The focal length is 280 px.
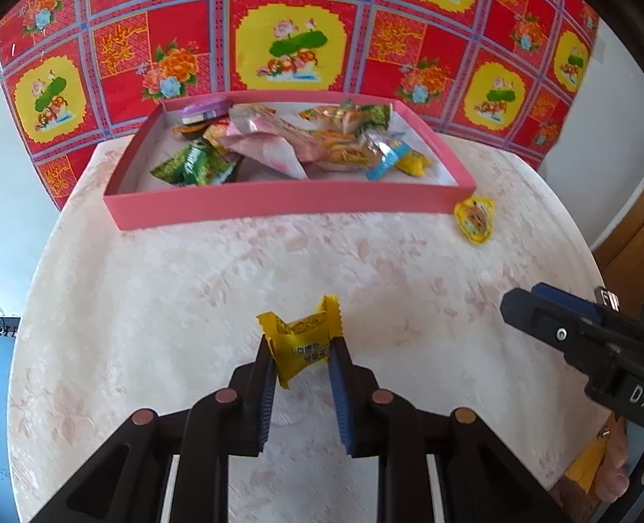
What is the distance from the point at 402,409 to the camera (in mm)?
71

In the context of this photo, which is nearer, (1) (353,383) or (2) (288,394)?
(1) (353,383)

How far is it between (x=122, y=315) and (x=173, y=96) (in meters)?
0.245

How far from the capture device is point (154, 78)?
0.673 ft

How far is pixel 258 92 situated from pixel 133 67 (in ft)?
0.482

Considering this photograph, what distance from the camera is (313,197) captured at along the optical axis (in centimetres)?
17.5

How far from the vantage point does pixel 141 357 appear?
0.113 meters

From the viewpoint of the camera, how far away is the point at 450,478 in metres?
0.052

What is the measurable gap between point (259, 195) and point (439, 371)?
0.489 feet

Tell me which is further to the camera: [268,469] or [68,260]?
[68,260]

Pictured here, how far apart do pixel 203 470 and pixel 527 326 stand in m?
0.140

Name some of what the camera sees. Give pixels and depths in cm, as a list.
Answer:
- round pale flowered table (222, 281): 14.9 cm
- yellow jelly cup (476, 218): 19.5 cm
- flat pink cardboard tray (267, 202): 17.1 cm
- small yellow wrapped candy (301, 341): 10.4 cm

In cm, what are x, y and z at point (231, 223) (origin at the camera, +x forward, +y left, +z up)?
(17.4, 6.0, 2.5)

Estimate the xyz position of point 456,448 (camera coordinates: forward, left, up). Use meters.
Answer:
(0.055, -0.038, -0.049)

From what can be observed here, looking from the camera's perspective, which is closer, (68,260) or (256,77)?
(68,260)

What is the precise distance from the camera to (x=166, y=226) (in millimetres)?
166

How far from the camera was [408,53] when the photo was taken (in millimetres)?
242

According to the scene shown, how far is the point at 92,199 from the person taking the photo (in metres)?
0.170
